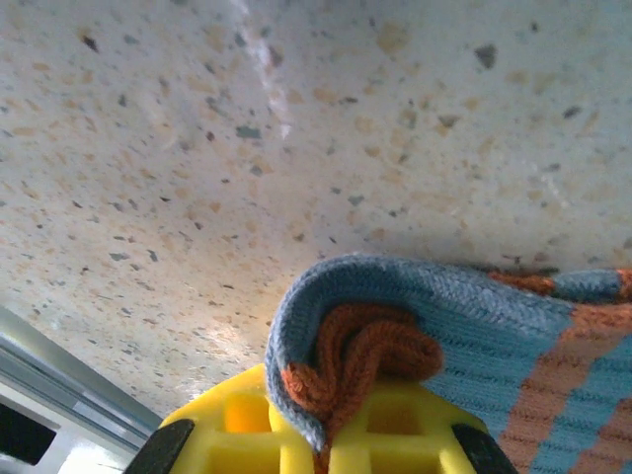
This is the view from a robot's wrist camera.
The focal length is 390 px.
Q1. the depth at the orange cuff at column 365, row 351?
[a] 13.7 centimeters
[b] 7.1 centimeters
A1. b

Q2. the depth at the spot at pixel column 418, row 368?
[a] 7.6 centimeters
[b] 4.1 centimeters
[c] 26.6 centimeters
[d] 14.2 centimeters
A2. a

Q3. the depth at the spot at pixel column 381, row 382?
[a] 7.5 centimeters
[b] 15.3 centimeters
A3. a

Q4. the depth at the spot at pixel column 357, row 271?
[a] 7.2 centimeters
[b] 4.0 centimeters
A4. a

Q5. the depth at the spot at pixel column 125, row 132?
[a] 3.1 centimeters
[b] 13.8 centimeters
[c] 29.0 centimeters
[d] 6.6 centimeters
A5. d

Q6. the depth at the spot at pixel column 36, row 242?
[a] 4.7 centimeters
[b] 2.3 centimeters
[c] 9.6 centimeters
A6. c

